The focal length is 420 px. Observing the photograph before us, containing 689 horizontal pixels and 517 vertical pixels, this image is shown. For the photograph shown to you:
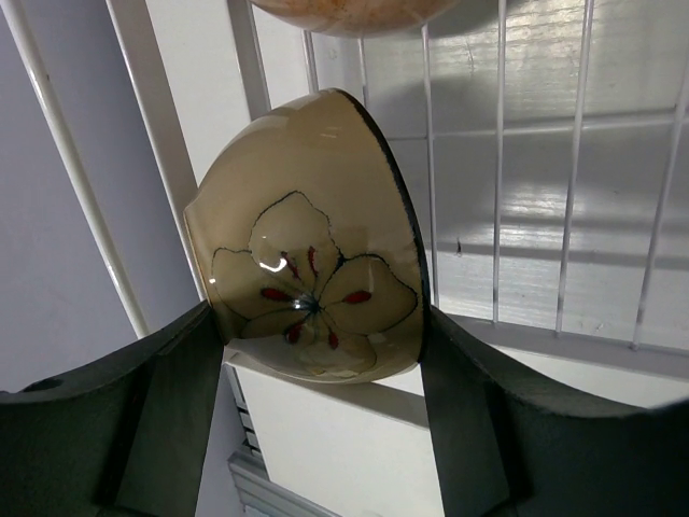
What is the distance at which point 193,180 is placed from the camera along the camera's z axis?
171 millimetres

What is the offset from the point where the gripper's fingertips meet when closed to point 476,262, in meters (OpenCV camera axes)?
(0.078, -0.017, 0.080)

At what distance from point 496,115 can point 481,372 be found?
0.479 feet

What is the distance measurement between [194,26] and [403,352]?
246 millimetres

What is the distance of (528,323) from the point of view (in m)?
0.23

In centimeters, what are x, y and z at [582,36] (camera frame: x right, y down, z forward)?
(9.5, -8.9, 16.4)

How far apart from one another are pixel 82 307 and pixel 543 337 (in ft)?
1.09

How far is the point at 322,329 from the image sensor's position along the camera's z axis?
0.12m

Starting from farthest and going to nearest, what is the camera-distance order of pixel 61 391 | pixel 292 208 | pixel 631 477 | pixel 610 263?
pixel 610 263 > pixel 292 208 > pixel 61 391 > pixel 631 477

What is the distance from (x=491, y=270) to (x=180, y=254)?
29.2 cm

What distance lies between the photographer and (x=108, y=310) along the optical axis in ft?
1.15

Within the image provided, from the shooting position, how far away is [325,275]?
0.11m

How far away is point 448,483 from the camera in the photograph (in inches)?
4.09

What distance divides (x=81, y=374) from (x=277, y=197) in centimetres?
6.1

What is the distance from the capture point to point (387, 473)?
35.4 centimetres

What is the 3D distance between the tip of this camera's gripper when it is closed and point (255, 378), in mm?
276

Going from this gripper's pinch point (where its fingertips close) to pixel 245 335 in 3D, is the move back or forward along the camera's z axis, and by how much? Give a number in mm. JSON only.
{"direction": "back", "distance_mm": 22}

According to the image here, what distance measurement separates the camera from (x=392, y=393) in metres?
0.16

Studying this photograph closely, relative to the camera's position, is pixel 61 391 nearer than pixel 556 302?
Yes

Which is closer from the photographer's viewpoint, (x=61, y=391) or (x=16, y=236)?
(x=61, y=391)

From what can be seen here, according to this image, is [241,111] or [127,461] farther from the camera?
[241,111]

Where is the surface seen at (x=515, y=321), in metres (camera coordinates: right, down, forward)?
(0.095, 0.033, 0.232)

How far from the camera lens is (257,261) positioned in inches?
4.61

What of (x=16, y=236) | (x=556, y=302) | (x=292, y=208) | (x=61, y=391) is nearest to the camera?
(x=61, y=391)

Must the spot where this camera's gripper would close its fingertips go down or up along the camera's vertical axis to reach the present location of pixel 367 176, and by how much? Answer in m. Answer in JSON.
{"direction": "up", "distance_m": 0.040}

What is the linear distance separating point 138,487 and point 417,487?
0.31m

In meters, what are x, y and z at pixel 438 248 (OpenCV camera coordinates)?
(0.054, -0.007, 0.237)
